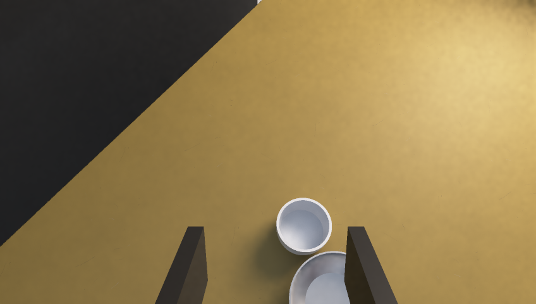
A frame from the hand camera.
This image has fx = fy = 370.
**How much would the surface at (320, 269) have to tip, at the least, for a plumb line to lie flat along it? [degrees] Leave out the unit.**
53

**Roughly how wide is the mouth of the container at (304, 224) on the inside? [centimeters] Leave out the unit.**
5.4

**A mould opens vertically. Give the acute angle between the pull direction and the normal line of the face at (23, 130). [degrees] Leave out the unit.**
90

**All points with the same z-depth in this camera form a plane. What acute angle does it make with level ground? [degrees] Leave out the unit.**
28

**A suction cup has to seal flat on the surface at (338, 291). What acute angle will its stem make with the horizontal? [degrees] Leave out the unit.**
90

